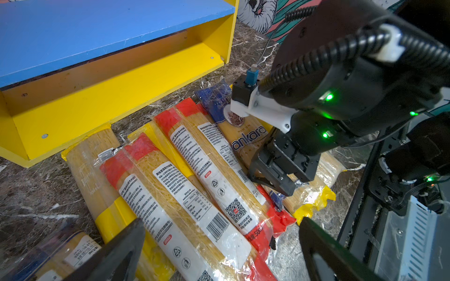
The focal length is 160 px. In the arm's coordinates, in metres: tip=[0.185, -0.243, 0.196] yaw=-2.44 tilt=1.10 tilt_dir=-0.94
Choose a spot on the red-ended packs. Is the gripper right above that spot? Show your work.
Red-ended packs: at (195, 195)
Spot straight below the gripper: (208, 242)
Error right in the picture: about -0.020 m
Error up in the picture: about 0.052 m
Picture right, in the arm's axes = (cos(yaw), sin(yaw)) = (cos(-2.44), sin(-2.44)) = (-0.764, -0.645)
Picture up, in the arm's axes = (-sin(yaw), cos(yaw)) = (0.645, -0.764)
Move = error right * picture right + error up * picture up = -0.020 * (-0.764, -0.645) + 0.052 * (0.645, -0.764) = (0.049, -0.027) m
New position = tip + move = (0.185, -0.243) + (0.049, -0.027) = (0.234, -0.270) m
Distance to move = sqrt(0.049^2 + (-0.027)^2) = 0.056 m
Lined up (within 0.02 m)? 0.056 >= 0.02, so no
